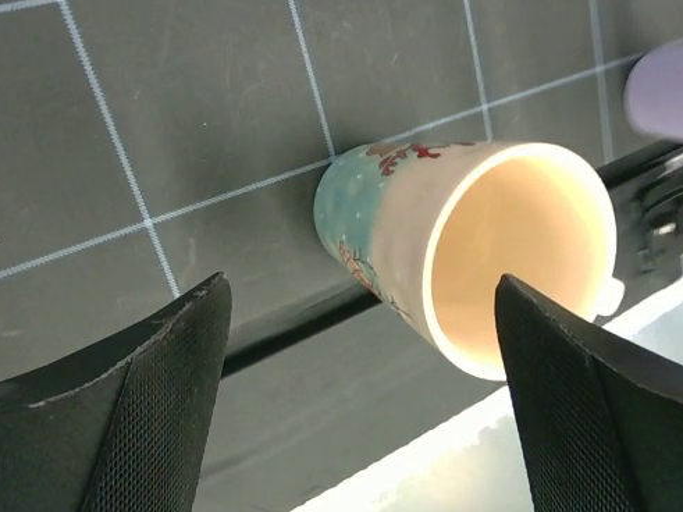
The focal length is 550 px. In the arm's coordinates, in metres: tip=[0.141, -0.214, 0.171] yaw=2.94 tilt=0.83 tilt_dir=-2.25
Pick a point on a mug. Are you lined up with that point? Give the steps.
Mug: at (426, 221)
Where the gripper would land, going straight down: (228, 217)
Error right in the picture ≈ 0.039 m
Error up in the picture ≈ 0.013 m
Picture right, in the arm's axes = (cos(yaw), sin(yaw)) = (cos(2.94), sin(2.94)) = (-0.980, 0.200)
Picture up, in the arm's axes = (-sin(yaw), cos(yaw)) = (-0.200, -0.980)
Move = error right × picture right + error up × picture up = 0.039 × (-0.980, 0.200) + 0.013 × (-0.200, -0.980) = (-0.041, -0.005) m
New position = tip + move = (0.141, -0.214) + (-0.041, -0.005) = (0.100, -0.219) m
Length of the move = √((-0.041)² + (-0.005)²) = 0.041 m
Lined up (within 0.02 m)? 0.041 ≥ 0.02, so no
